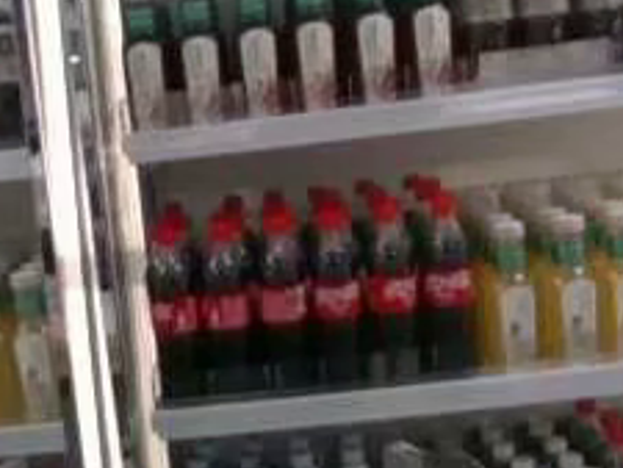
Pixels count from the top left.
<question>Need depth of pixel (245, 261) from the camera.</question>
<answer>roughly 1.20 metres</answer>
<question>Now find how far pixel (245, 261) is from the drink shelves @ (397, 114).</question>
<answer>roughly 0.27 metres</answer>
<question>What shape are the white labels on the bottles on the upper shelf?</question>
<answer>Tall, with rounded tops</answer>
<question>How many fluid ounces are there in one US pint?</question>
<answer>There are 16 US fluid ounces in one US pint.</answer>
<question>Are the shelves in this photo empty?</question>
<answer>No, the shelves are stocked with rows of bottles.</answer>
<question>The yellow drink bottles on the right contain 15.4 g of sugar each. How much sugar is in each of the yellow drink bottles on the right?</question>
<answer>Each of the yellow drink bottles contains 15.4 g of sugar.</answer>
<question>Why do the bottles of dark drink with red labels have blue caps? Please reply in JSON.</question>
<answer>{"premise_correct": false, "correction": "The caps on the dark drink bottles with red labels are red, not blue."}</answer>
<question>From this vantage point, how far off is the drink shelves @ (397, 114)?</question>
<answer>roughly 1.18 metres</answer>
